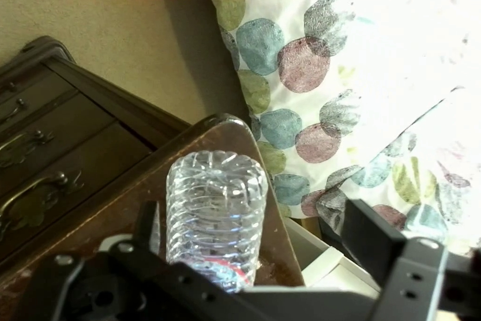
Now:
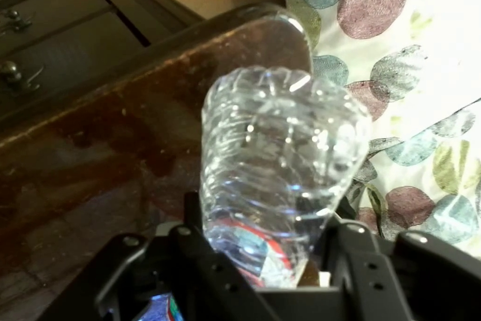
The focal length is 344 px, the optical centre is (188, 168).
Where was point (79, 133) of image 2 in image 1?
[125, 209]
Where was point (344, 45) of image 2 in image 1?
[292, 99]
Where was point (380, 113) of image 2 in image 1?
[337, 147]
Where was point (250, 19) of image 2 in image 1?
[212, 125]
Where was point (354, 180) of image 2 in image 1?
[331, 209]
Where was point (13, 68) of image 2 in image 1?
[62, 175]
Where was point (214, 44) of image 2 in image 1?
[194, 143]
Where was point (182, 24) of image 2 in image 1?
[168, 126]
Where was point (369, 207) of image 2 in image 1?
hidden
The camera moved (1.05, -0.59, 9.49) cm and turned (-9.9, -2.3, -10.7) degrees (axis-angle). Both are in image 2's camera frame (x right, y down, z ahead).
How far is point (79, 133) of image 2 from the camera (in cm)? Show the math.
In image 1: (125, 209)
Lens distortion: small
Corrected for the turn = (125, 209) rotated by (9.9, 2.3, 10.7) degrees = (138, 139)
Shift in x = 138 - 79 = 59 px
Pixels from centre = 138 - 188 = -50 px
Depth = (focal length * move right - pixels from centre * move ahead) / shift = (344 * 1.05 - (-50) * 9.49) / 59 = (361.2 - (-474.5)) / 59 = 835.7 / 59 = 14.2 cm
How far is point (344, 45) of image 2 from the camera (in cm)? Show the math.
In image 1: (292, 99)
Lens distortion: small
Corrected for the turn = (292, 99) rotated by (9.9, 2.3, 10.7) degrees = (330, 57)
Shift in x = 330 - 344 = -14 px
Pixels from centre = 330 - 188 = 142 px
Depth = (focal length * move right - pixels from centre * move ahead) / shift = (344 * 1.05 - 142 * 9.49) / (-14) = (361.2 - 1347.58) / (-14) = -986.38 / (-14) = 70.5 cm
